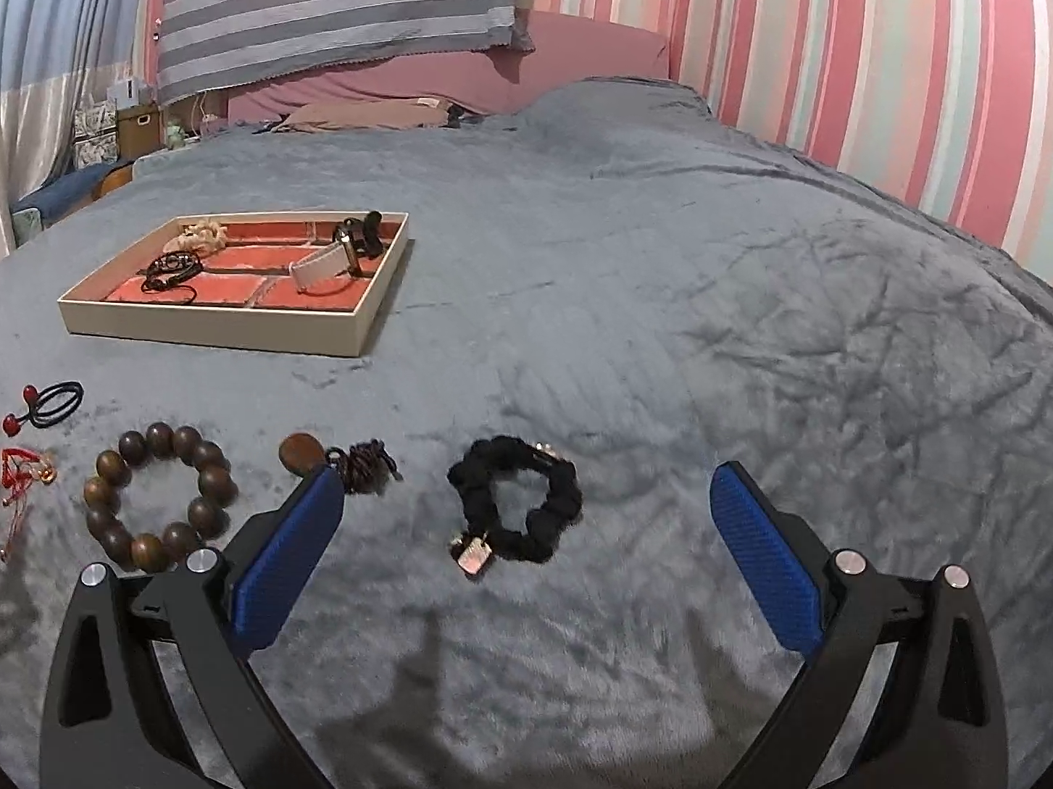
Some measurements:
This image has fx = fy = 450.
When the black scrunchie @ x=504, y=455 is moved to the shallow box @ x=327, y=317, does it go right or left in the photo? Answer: left
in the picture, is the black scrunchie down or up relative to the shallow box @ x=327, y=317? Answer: down
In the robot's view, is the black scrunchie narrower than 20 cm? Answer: yes
